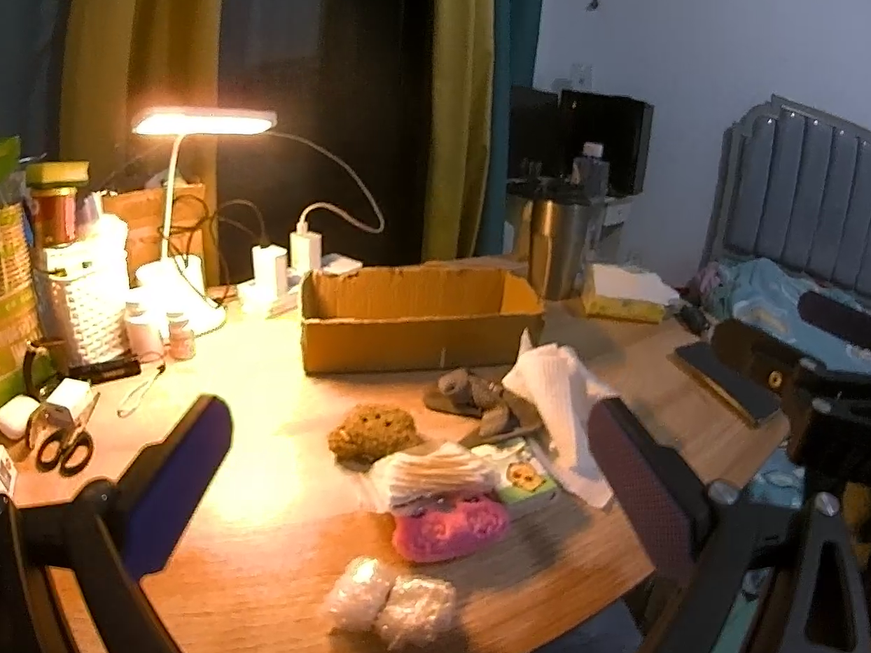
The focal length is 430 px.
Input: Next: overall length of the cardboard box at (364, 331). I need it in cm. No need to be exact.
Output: 25 centimeters
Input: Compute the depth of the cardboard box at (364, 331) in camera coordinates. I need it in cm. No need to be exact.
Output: 41 centimeters
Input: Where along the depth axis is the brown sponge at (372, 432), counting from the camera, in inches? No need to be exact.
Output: 13 inches
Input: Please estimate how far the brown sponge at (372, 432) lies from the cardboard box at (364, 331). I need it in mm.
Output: 116 millimeters
